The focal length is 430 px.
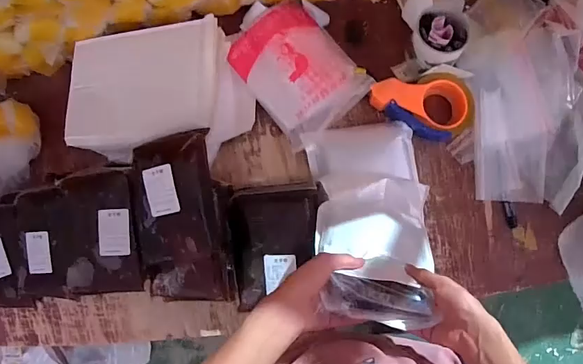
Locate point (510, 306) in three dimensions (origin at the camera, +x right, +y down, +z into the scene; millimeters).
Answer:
(736, 412, 1266)

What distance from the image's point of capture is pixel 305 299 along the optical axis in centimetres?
45.8

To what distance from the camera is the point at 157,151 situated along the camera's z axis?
0.590m

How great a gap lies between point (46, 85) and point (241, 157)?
17.91 inches

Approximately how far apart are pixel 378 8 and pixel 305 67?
0.191 meters

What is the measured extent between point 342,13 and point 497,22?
271mm

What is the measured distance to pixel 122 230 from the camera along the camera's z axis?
0.608 metres

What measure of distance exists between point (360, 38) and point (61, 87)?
1.932 feet

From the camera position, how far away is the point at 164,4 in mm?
648

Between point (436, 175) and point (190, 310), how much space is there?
0.481 metres

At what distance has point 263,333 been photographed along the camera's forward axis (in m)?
0.427

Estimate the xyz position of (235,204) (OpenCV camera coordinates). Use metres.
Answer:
(-0.092, 0.036, 0.697)

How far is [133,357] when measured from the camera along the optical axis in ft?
4.393

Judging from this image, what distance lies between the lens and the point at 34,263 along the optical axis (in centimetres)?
61.8

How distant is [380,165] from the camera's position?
65.6 cm

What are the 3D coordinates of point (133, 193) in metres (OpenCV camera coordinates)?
(-0.237, 0.013, 0.609)

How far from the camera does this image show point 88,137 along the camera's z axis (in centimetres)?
68.0

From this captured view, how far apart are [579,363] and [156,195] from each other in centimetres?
157.6
